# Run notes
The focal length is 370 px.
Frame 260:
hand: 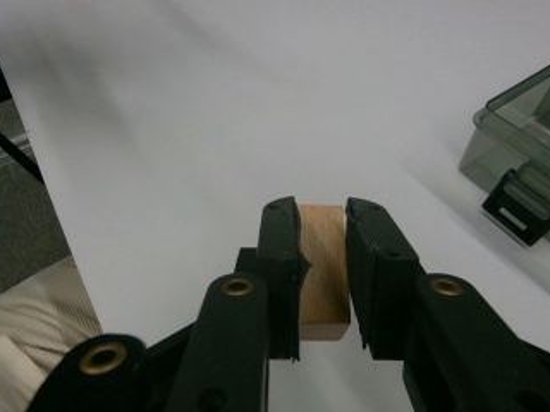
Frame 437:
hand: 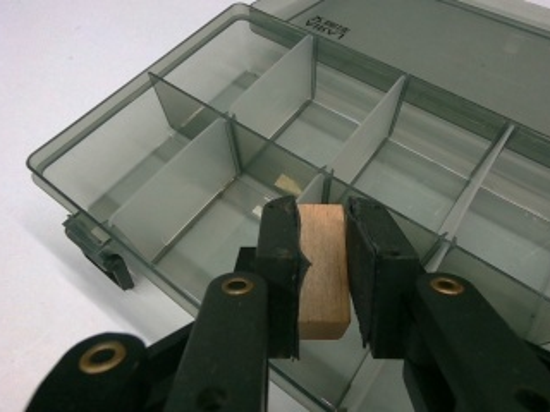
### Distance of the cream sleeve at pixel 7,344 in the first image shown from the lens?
23.5 cm

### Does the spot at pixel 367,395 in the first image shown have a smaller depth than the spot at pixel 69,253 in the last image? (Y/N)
Y

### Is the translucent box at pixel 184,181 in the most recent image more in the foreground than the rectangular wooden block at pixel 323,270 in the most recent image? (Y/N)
N

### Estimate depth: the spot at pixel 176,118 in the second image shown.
18.8 cm

